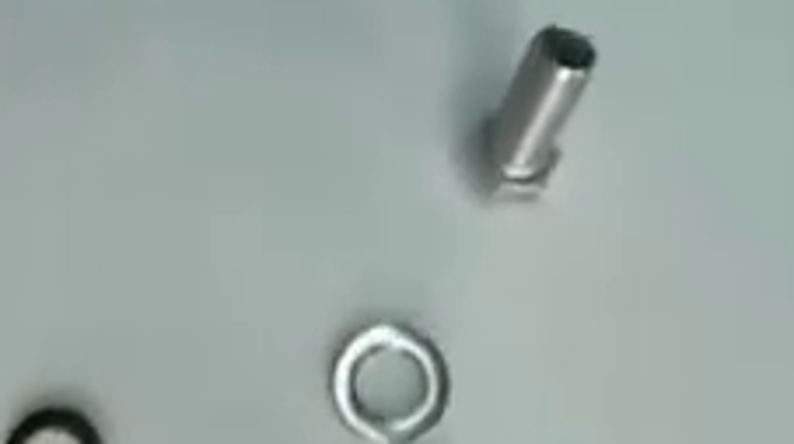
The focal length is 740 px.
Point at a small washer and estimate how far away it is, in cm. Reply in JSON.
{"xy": [383, 340], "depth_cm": 22.3}
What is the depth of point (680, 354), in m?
0.24
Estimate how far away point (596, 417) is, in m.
0.23
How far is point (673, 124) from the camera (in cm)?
26.8
